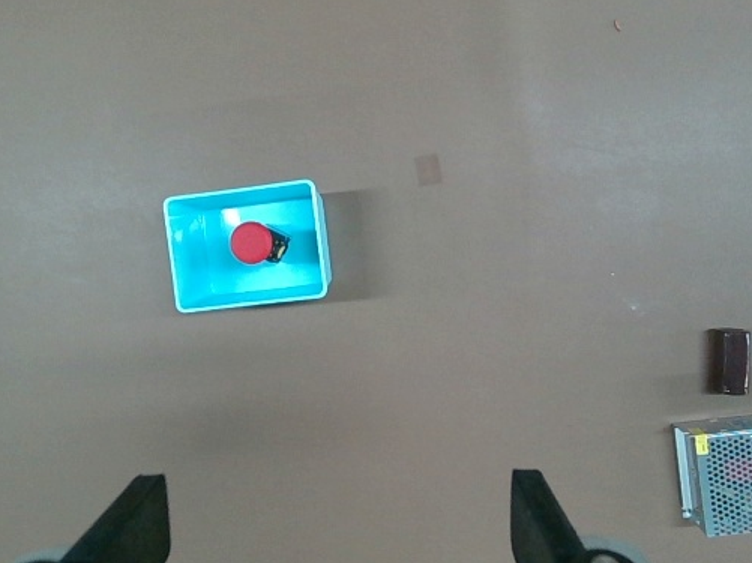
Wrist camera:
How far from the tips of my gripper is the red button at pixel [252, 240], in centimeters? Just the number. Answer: 38.1
